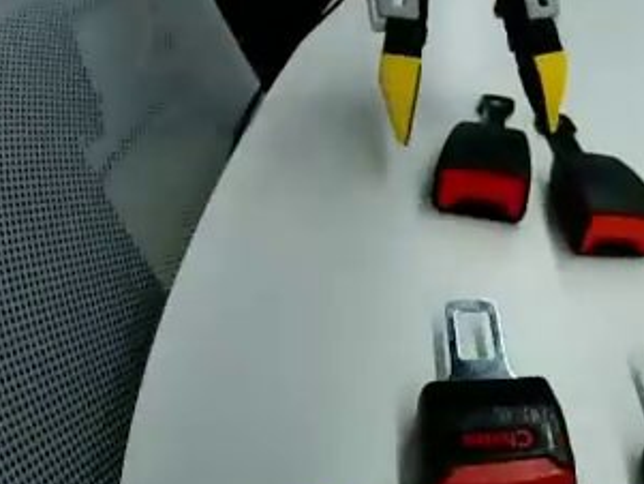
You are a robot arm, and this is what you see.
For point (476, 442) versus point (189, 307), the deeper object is point (189, 307).
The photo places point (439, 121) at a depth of 32.1 cm.
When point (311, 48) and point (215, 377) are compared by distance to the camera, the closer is point (215, 377).
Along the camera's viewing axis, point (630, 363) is 16.1 cm out.
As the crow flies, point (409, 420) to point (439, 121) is 23.1 cm.
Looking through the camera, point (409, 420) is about 16.1 cm away.
